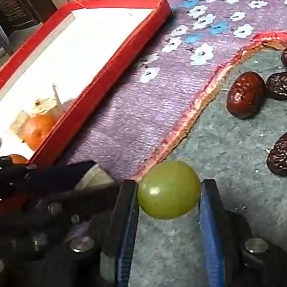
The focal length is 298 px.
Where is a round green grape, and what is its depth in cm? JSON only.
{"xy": [168, 189], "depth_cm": 10.9}
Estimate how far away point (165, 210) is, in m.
0.110
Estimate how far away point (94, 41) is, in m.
0.360
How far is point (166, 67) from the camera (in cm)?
26.8
